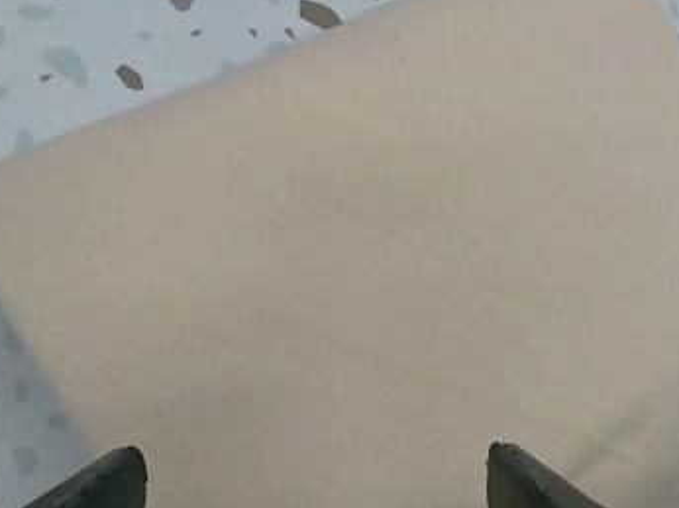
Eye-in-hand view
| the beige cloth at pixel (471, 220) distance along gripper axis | 13.8 cm |
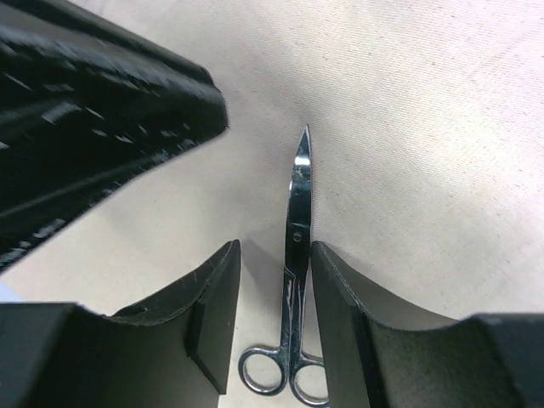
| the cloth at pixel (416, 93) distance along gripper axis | 3.1 cm |
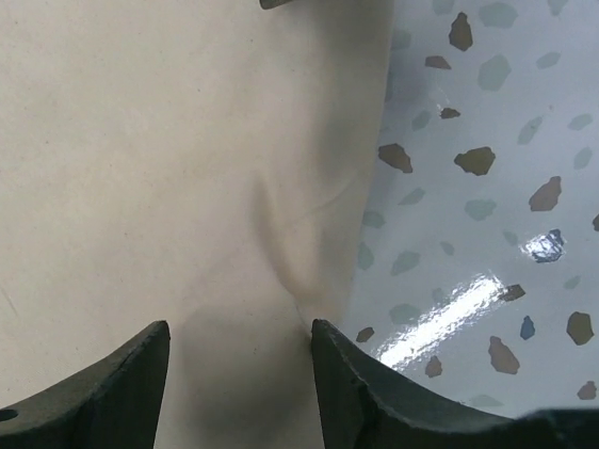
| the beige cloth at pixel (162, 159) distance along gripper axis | 6.1 cm |
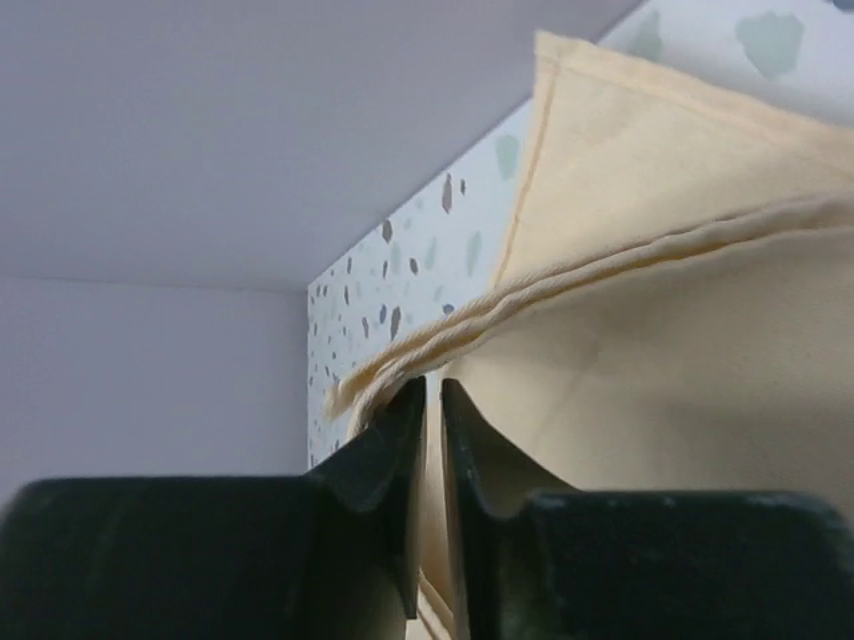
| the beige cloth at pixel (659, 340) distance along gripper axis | 0.8 cm |
